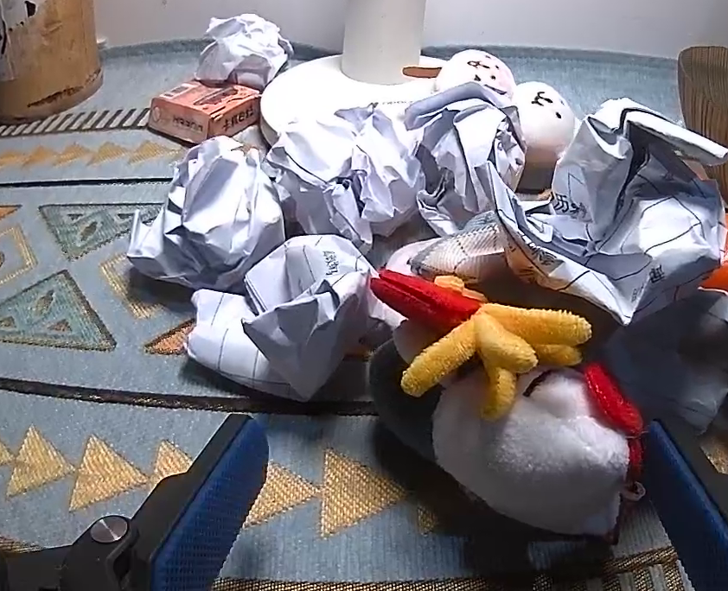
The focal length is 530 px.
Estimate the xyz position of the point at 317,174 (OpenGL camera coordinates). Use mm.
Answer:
(-18, 45, -196)

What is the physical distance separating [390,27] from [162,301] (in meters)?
0.203

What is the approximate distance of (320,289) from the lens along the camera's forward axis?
5.82 inches

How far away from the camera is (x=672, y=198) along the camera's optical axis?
0.344 feet

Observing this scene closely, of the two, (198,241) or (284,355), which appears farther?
(198,241)

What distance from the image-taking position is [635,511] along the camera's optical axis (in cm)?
14.1

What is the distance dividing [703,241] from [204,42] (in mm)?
382

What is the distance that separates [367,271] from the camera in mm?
152

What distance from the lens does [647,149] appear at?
109 mm

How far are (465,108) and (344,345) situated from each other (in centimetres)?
10.5

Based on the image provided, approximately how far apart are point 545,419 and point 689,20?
0.402m

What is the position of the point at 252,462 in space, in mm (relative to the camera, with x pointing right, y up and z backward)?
(-25, -36, -110)

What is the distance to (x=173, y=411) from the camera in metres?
0.166

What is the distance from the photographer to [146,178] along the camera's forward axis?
0.260 m

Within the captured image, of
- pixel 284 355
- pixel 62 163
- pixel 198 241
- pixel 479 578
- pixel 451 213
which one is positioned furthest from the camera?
pixel 62 163

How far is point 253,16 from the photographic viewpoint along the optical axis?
0.318 meters

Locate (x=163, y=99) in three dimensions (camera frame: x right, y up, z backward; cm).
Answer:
(-12.1, 11.2, -28.3)

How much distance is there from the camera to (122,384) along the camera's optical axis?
172 mm

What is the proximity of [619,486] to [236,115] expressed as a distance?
0.871 ft

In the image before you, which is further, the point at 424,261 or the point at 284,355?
the point at 284,355

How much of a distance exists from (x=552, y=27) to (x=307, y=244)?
0.305 m

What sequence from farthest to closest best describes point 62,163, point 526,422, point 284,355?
point 62,163
point 284,355
point 526,422

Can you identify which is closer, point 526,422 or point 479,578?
point 526,422
